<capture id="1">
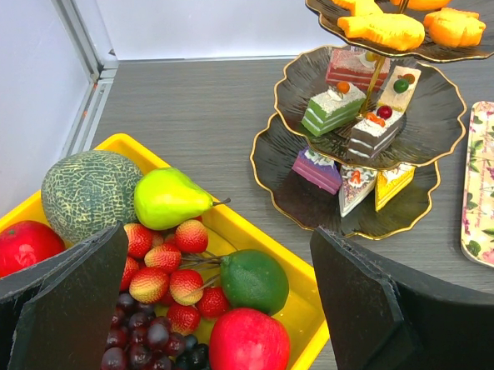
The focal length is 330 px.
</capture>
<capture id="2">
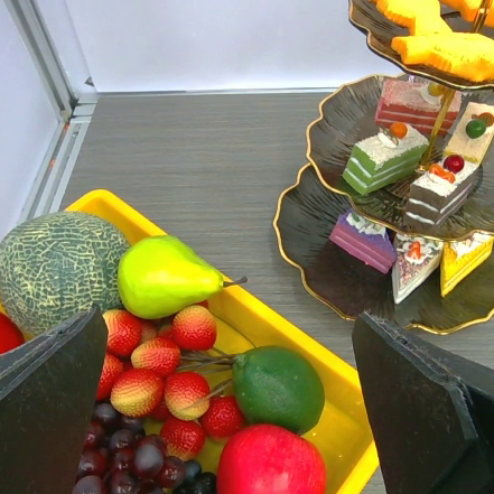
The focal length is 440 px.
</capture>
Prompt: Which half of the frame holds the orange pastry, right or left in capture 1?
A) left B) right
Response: B

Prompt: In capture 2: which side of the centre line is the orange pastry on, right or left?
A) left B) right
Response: B

